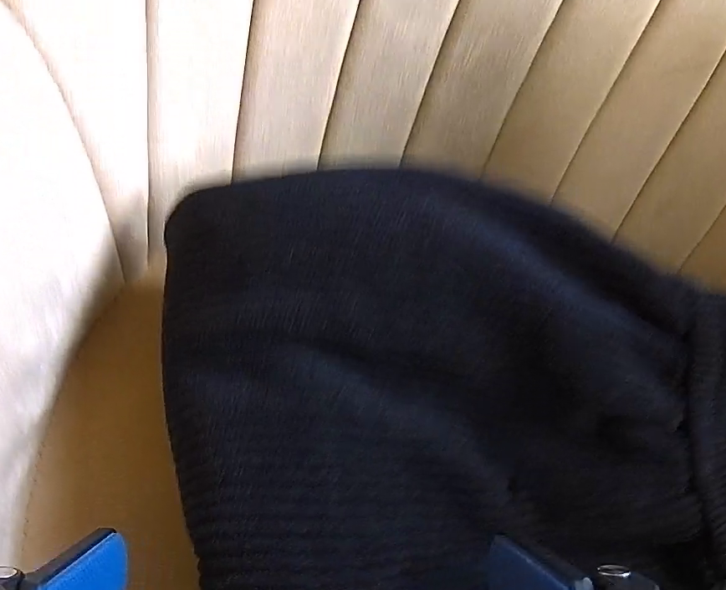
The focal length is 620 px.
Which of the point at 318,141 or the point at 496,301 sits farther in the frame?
the point at 318,141

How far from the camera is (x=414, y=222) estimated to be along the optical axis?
20.6 centimetres

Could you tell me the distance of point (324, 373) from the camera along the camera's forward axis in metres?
0.183

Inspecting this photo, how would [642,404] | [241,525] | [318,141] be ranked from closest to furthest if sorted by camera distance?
1. [241,525]
2. [642,404]
3. [318,141]

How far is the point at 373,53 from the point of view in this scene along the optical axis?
11.15 inches

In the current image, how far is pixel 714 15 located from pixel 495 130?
14.9cm

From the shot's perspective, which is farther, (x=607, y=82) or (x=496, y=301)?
(x=607, y=82)

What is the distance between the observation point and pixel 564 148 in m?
0.343

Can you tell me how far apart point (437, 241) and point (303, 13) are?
12.8cm

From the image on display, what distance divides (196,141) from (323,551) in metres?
0.195

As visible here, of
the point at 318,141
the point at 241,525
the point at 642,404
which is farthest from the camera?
the point at 318,141

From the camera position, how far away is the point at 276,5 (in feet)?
0.808

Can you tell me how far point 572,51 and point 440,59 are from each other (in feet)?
0.240

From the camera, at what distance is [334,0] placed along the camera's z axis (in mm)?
254

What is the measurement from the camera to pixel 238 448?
0.168m

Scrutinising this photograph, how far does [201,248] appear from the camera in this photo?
0.200 m

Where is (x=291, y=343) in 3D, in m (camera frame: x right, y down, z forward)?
(-0.021, 0.014, 0.185)

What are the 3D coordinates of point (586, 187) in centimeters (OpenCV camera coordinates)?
(13.6, -6.8, 35.9)

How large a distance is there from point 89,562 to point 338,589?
7.5 centimetres

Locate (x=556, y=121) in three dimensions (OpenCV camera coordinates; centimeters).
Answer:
(10.9, -10.0, 33.1)

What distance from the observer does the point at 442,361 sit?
0.198 metres

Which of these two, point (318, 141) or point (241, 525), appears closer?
point (241, 525)

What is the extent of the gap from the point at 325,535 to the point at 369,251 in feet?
0.293
